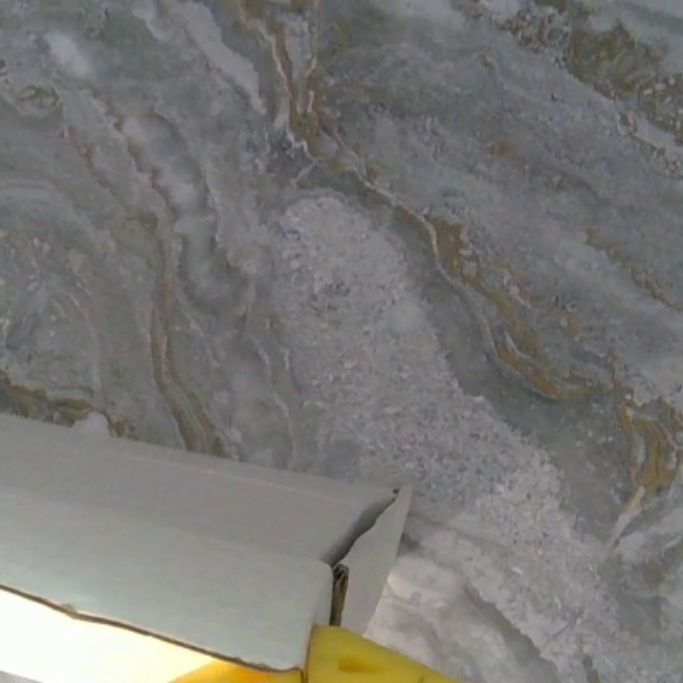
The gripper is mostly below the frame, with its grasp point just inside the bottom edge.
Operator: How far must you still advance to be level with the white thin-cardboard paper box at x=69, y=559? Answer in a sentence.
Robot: Counting only the direction the gripper points, the white thin-cardboard paper box at x=69, y=559 is ahead of the jaw tips by 1.6 cm.
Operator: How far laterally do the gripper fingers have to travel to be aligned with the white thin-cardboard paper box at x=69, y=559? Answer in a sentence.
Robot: The TCP must translate sideways to align with the white thin-cardboard paper box at x=69, y=559, by 3.6 cm to the left.
